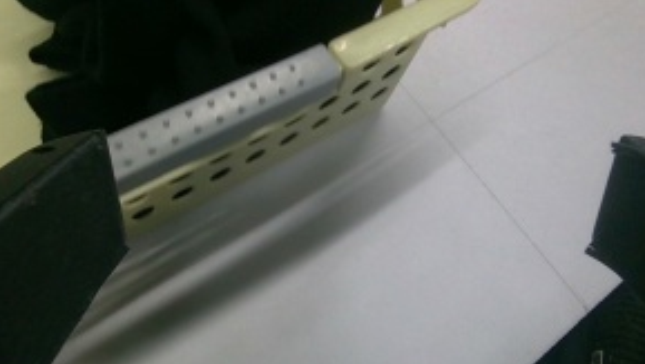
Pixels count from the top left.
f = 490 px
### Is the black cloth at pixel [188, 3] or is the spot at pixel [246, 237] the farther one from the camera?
spot at pixel [246, 237]

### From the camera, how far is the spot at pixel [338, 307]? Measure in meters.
0.186

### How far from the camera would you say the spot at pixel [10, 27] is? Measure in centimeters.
21.4

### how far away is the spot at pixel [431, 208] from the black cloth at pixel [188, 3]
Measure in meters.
0.127

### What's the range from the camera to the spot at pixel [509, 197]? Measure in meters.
0.219

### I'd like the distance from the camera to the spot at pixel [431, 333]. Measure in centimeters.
18.8

